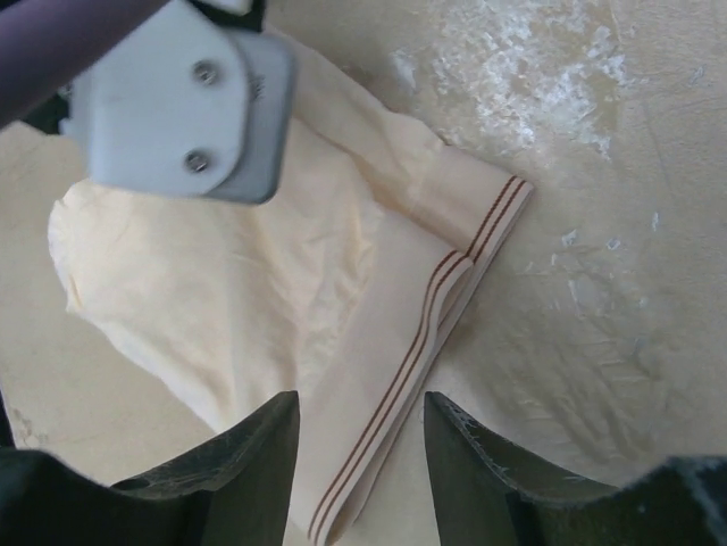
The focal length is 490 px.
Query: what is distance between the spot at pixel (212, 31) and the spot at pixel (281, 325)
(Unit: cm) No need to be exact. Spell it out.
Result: Twelve centimetres
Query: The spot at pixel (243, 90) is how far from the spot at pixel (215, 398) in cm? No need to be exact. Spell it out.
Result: Fourteen centimetres
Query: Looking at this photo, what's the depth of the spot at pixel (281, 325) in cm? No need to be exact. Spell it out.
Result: Twenty centimetres
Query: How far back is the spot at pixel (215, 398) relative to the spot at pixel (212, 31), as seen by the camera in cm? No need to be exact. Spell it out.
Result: Eleven centimetres
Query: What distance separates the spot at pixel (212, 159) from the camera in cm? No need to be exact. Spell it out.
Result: Twelve centimetres
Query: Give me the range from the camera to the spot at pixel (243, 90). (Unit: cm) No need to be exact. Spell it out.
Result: Eleven centimetres
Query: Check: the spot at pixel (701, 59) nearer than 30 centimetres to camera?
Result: Yes
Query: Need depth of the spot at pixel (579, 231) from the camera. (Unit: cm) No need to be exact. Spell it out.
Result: Sixteen centimetres
